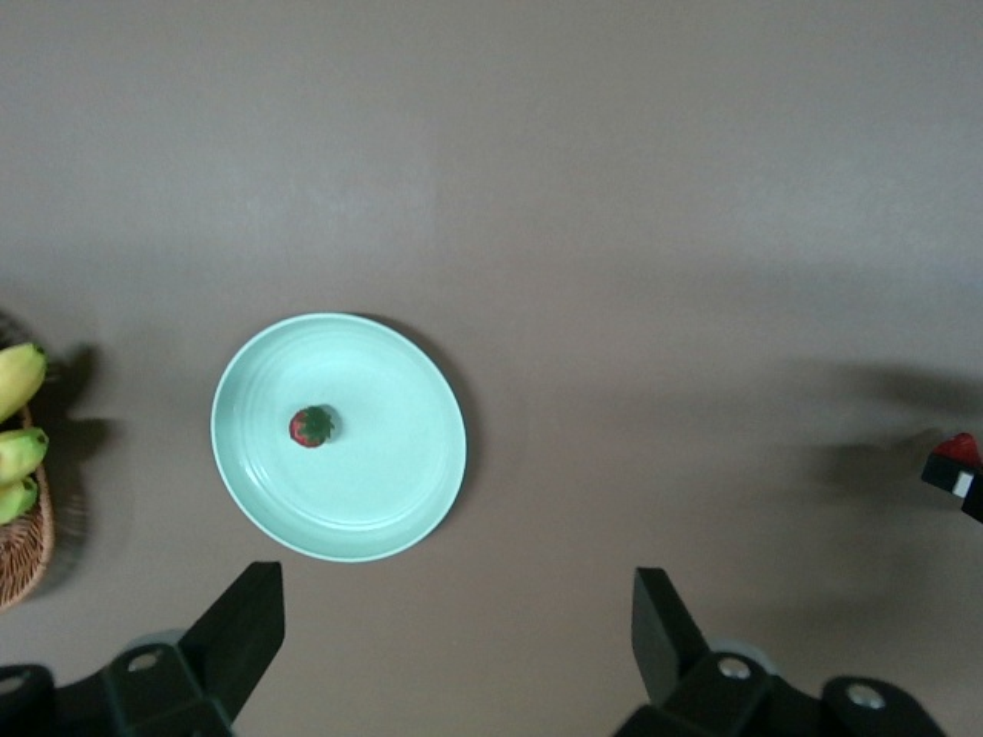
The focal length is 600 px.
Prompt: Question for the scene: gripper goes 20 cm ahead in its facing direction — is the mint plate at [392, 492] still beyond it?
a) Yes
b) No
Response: a)

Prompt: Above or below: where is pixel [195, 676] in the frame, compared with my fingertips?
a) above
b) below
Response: b)

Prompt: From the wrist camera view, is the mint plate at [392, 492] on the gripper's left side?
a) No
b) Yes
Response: b)

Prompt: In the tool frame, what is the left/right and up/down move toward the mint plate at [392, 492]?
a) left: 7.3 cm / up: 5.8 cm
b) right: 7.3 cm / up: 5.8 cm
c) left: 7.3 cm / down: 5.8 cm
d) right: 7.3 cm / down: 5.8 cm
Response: c)

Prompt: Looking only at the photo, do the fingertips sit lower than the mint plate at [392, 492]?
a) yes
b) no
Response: a)

